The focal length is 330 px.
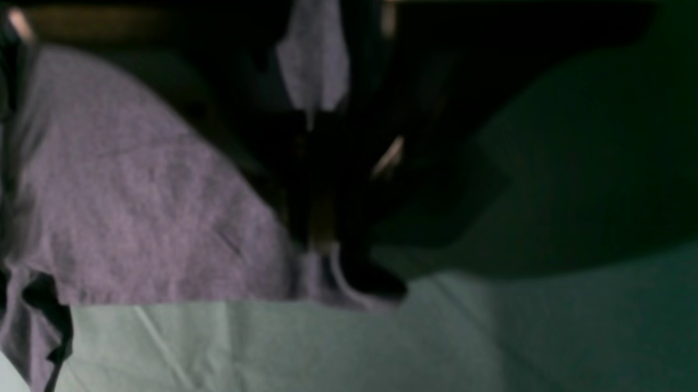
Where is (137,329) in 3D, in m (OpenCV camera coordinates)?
(-0.152, 0.096, 0.244)

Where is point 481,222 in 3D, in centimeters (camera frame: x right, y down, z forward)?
(4.5, 0.9, 11.6)

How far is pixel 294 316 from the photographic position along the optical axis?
0.536 ft

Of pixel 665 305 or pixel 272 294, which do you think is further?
pixel 272 294

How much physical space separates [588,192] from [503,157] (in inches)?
0.91

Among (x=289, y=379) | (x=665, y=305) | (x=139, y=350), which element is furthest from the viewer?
(x=139, y=350)

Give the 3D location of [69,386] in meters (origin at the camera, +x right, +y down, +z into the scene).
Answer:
(-0.263, 0.179, 0.318)

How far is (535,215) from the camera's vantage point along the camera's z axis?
0.355ft

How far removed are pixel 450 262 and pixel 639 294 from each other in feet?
0.16

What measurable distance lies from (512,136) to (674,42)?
4.2cm

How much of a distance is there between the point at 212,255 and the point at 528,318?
0.521 ft

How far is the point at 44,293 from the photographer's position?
318 mm

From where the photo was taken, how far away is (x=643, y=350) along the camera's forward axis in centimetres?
9.7

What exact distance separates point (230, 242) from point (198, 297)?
48mm

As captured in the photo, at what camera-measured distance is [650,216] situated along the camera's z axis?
3.74 inches

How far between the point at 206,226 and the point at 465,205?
0.491ft

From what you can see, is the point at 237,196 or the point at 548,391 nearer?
the point at 548,391

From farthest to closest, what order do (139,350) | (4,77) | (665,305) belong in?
(4,77) → (139,350) → (665,305)

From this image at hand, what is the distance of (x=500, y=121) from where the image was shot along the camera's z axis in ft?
0.37

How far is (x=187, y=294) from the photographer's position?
20.9 cm

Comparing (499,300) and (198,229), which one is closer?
(499,300)

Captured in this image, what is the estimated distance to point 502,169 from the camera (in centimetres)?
11.2

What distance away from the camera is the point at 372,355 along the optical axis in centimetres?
14.1
